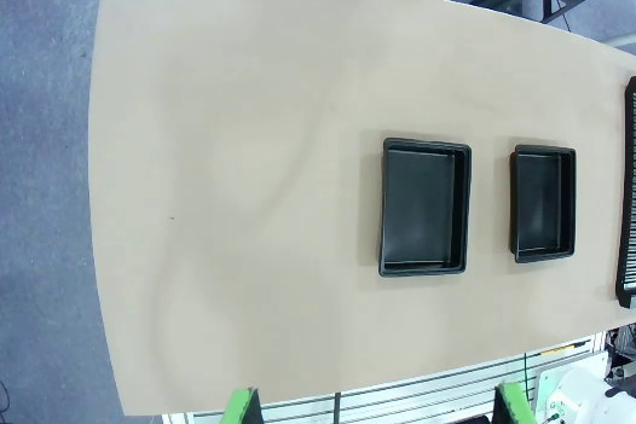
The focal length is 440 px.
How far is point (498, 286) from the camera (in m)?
0.709
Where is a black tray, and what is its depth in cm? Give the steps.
Pixel: (427, 174)
Endpoints: (423, 274), (427, 142)
Size in pixels = √((427 - 423)² + (274 - 142)²) = 132 px
Real size ≈ 18.9 cm
Depth = focal length · real size / size in pixels = 440 · 18.9 / 132 = 63.0 cm
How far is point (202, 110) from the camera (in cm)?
50.0
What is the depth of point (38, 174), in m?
1.096
